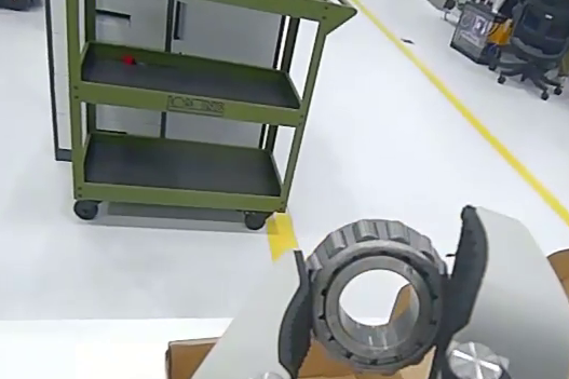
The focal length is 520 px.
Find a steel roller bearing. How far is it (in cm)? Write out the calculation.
Pixel: (371, 244)
Edge pixels: (376, 219), (376, 371)
Apparent size = 371 - 219 = 152 px
Physical size ≈ 3.9 cm
Depth = focal length · physical size / apparent size = 520 · 3.9 / 152 = 13.3 cm
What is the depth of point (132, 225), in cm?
154.0
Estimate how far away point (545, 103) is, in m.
3.451
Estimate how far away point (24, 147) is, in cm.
170.0
